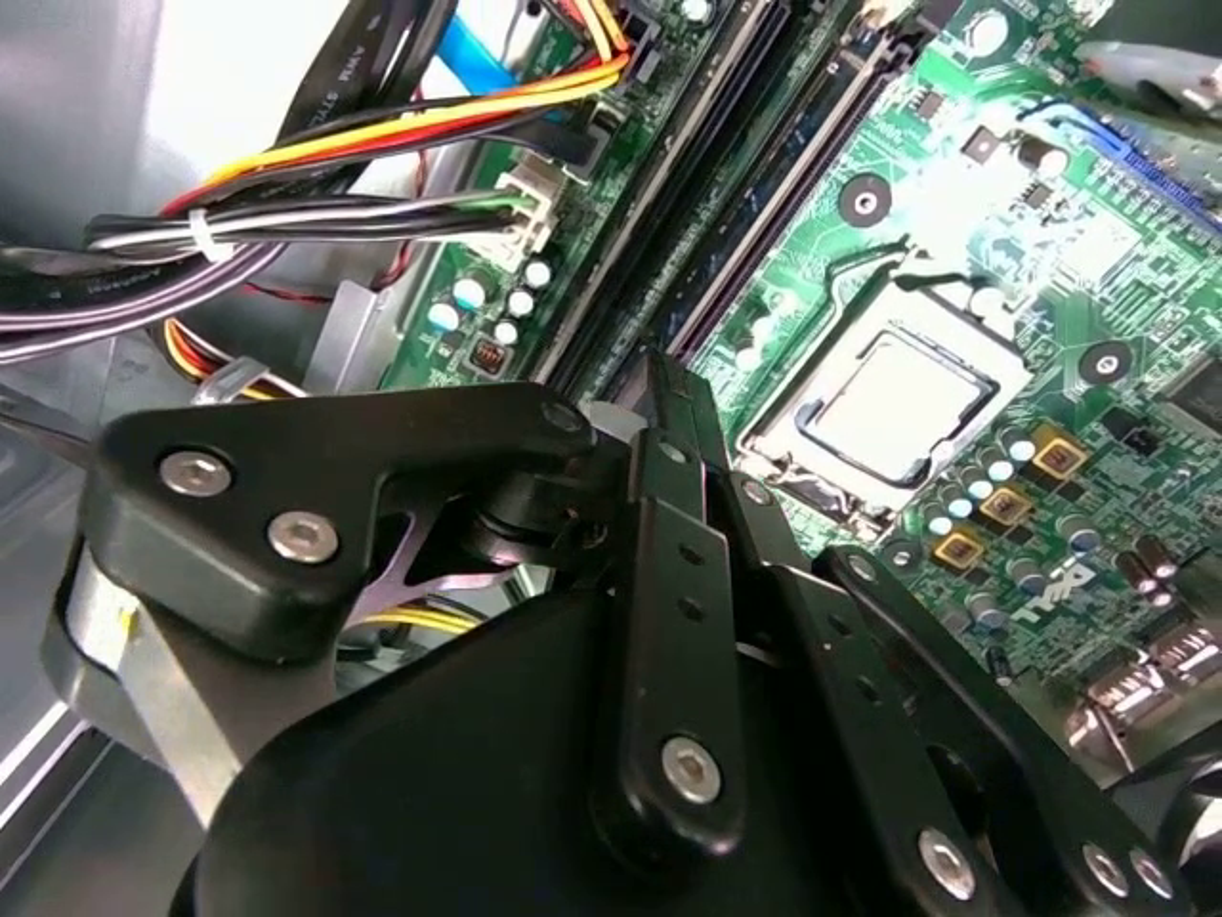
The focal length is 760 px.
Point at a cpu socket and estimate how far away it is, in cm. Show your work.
Location: (898, 390)
Endpoints: (790, 492), (968, 314)
Apparent span = √((968 − 790)² + (492 − 314)²) = 252 px
Real span ≈ 6.5 cm
Depth = focal length × real span / apparent span = 760 × 6.5 / 252 = 19.6 cm
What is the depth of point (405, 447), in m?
0.092
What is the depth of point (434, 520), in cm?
10.3
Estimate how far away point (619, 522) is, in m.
0.101
